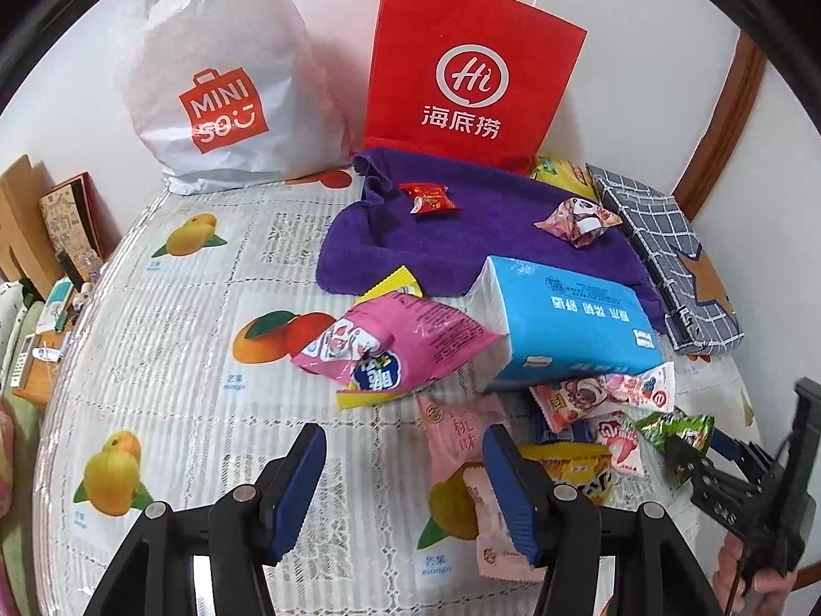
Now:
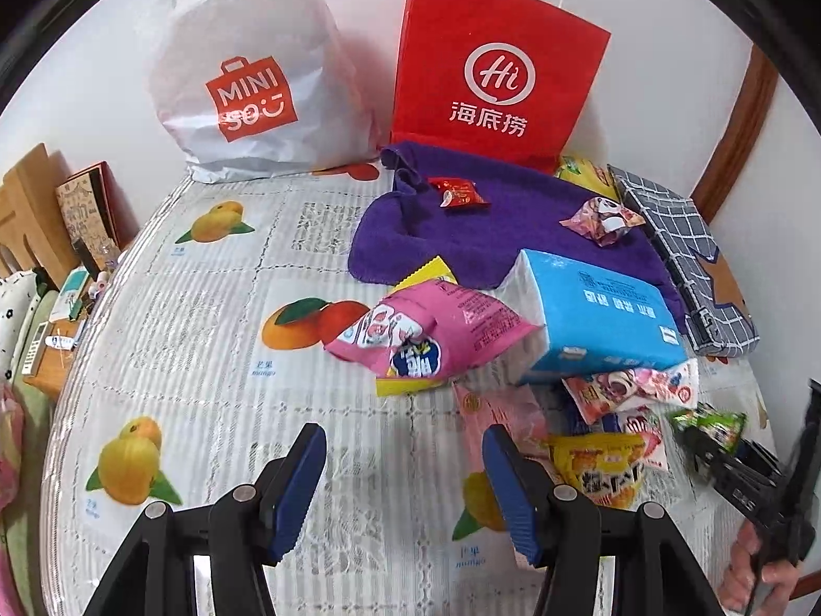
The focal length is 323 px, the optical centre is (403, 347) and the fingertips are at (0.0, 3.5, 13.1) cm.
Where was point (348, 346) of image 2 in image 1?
[312, 359]
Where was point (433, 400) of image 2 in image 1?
[398, 411]
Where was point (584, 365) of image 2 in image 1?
[550, 373]
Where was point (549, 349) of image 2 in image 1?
[513, 358]
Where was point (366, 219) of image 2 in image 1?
[333, 230]
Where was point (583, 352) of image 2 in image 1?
[549, 360]
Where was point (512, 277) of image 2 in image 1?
[478, 285]
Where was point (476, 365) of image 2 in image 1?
[437, 377]
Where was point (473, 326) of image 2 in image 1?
[433, 339]
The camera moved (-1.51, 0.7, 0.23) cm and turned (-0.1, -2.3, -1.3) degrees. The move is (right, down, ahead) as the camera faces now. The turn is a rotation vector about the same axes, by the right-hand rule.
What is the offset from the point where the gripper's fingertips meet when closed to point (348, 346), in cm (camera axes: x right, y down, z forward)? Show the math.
Match in image 1: (312, 359)
Lens distortion: too large to triangulate
Depth ≈ 19.1 cm
Right of the camera = (x - centre x) × depth / focal length = (348 - 403) × 19.1 / 323 = -3.3 cm
Down from the camera = (y - centre y) × depth / focal length = (346 - 347) × 19.1 / 323 = -0.1 cm
From the fingertips = (right, down, depth) - fingertips = (-3.3, -0.1, 19.1) - (0.0, 3.5, 13.1) = (-3.3, -3.6, 6.0) cm
Would closing now pinch that exact spot? no
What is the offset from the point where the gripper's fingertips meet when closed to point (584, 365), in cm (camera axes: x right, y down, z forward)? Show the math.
Match in image 1: (550, 373)
Lens distortion: too large to triangulate
Depth ≈ 18.6 cm
Right of the camera ≈ 11.8 cm
Down from the camera ≈ 1.2 cm
From the fingertips = (right, down, depth) - fingertips = (11.8, 1.2, 18.6) - (0.0, 3.5, 13.1) = (11.8, -2.3, 5.5) cm
Would closing now pinch that exact spot? no
